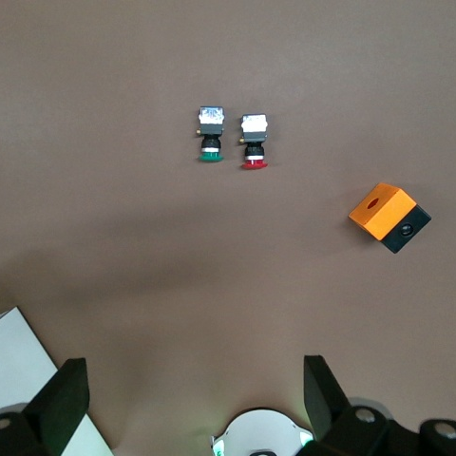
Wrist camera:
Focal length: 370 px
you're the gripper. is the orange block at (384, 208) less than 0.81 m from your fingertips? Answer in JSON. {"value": true}
